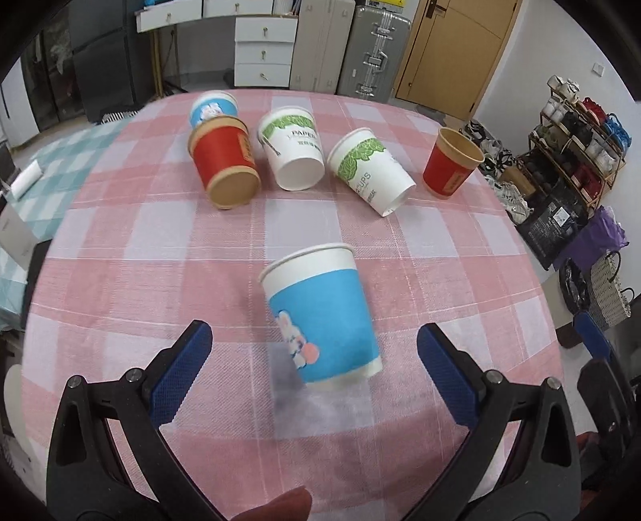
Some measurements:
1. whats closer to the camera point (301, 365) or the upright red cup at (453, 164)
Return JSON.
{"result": "point (301, 365)"}
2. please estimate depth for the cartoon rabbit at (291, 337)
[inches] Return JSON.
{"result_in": 5.7}
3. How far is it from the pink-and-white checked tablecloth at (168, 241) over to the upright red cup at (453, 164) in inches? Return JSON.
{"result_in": 13.4}
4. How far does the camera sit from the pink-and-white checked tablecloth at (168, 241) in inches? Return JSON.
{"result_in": 8.5}
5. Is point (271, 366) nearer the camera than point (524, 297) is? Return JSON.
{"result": true}
